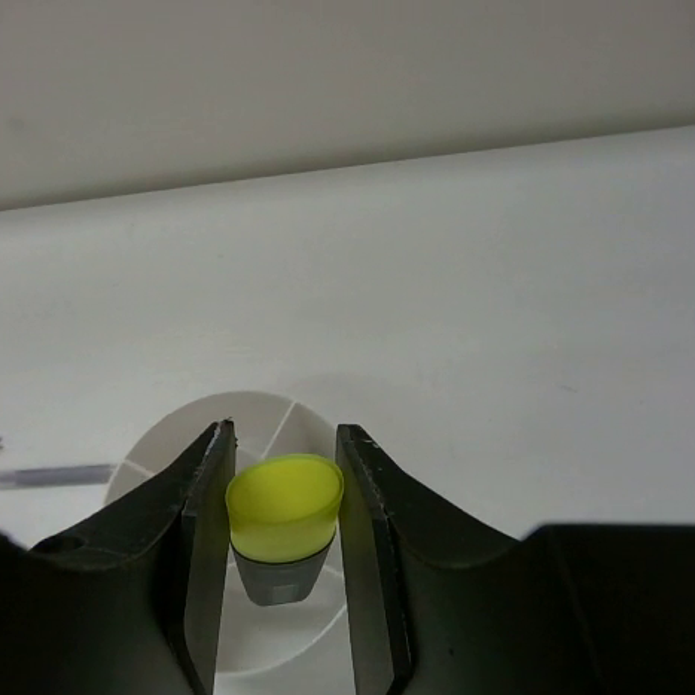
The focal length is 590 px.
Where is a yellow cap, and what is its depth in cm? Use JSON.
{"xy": [283, 502], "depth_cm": 11.3}
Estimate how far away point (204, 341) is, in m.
0.48
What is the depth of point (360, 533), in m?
0.08
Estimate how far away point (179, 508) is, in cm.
8.9
